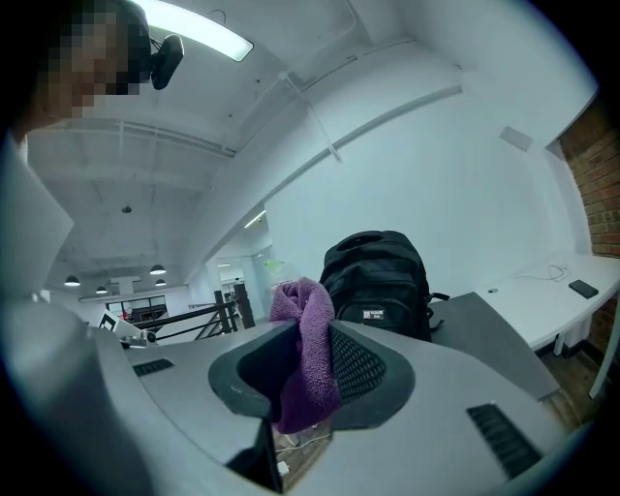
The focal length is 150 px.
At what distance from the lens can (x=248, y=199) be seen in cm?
182.9

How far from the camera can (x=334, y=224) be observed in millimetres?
1164

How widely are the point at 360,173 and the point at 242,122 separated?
191.0 centimetres

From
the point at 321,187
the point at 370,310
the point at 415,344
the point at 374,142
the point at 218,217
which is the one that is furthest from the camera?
the point at 218,217

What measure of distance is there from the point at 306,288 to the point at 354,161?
1.215m

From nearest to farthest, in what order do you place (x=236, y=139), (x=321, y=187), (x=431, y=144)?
(x=431, y=144) → (x=321, y=187) → (x=236, y=139)

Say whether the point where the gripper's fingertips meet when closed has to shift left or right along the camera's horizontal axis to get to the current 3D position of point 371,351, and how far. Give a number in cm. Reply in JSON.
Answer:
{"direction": "right", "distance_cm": 3.6}

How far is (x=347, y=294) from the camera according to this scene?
1.293ft

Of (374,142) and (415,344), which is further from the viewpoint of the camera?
(374,142)

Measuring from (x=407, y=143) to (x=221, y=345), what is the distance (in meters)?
1.290

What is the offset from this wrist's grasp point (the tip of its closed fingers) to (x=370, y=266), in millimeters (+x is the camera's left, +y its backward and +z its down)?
(-158, -261, -6)

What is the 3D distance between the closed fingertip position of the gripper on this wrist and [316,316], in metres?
0.014

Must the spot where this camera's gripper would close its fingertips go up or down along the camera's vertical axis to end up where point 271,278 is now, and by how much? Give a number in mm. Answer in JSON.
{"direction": "down", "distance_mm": 190}

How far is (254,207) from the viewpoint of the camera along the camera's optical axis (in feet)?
5.833

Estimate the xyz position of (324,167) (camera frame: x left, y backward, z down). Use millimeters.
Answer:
(-98, -1192, -729)

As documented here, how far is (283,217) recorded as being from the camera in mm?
1510

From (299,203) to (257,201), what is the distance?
68.7cm

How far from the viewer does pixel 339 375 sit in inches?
3.20

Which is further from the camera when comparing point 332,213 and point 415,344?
point 332,213

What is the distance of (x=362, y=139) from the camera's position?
97.1cm

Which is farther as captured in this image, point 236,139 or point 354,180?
point 236,139

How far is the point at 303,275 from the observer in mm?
1378

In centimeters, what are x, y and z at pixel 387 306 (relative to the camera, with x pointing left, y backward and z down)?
(-18.9, -33.1, 14.5)

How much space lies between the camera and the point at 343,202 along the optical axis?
1110 mm

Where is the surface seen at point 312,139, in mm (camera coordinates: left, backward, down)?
(6, -1198, -1053)

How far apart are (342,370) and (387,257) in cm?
32.0

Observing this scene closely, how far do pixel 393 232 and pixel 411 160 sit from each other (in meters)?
0.800
